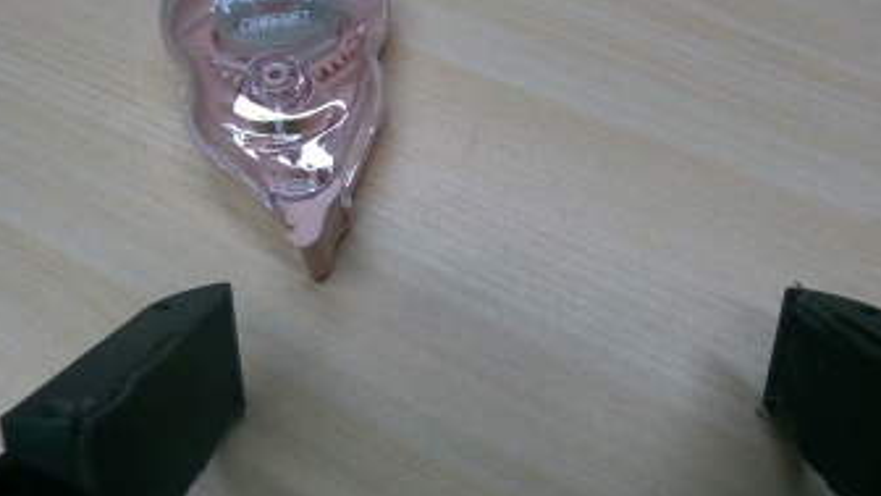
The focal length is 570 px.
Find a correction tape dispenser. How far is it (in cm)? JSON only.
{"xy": [276, 22], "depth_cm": 12.1}
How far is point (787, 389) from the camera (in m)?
0.083
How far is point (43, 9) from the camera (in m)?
0.146
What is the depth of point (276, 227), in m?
0.116
